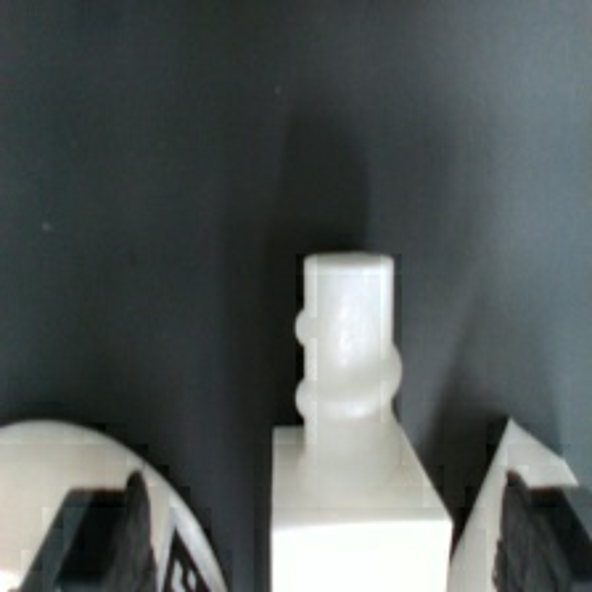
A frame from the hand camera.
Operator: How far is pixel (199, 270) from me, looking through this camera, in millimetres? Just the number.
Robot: 106
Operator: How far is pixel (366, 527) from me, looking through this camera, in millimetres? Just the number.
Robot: 84
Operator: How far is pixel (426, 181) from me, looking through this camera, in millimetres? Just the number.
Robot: 104
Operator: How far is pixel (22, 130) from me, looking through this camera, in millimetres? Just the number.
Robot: 97
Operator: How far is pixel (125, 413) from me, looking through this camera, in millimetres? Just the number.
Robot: 114
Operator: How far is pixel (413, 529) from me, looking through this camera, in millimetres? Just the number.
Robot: 84
